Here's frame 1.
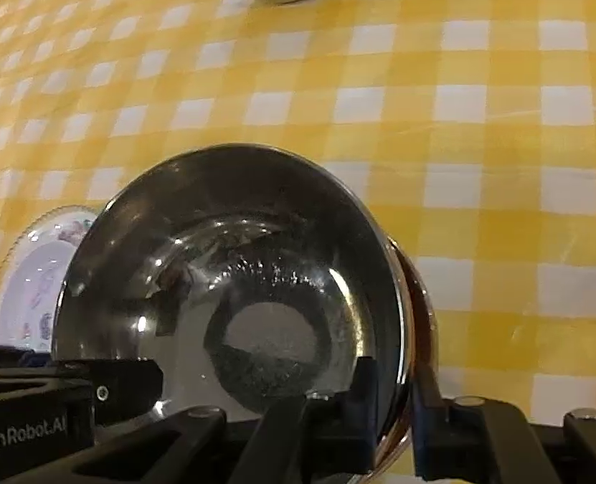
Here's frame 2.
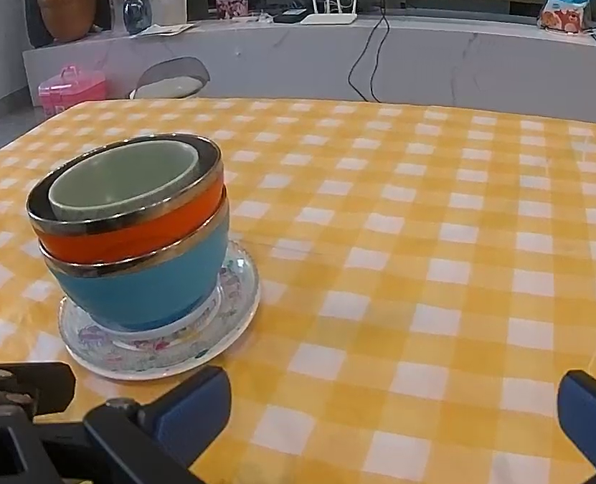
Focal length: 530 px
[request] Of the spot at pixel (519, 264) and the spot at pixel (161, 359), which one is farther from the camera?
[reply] spot at pixel (519, 264)
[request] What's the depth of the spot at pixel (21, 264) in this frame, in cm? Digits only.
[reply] 44.5
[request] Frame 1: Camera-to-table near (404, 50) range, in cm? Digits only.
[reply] 32.6
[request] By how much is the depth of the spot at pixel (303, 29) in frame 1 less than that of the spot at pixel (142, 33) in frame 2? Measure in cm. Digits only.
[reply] 170.7
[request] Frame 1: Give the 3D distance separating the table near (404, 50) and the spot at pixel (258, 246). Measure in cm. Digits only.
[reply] 20.3
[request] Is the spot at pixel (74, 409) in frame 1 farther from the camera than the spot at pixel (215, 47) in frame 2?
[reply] no
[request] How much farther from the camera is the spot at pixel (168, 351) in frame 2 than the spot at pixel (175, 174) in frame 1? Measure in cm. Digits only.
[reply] 14.3
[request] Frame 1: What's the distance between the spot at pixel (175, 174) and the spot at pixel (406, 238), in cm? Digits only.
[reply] 14.1
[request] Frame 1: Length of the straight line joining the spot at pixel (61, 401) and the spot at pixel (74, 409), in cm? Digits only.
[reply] 0.6
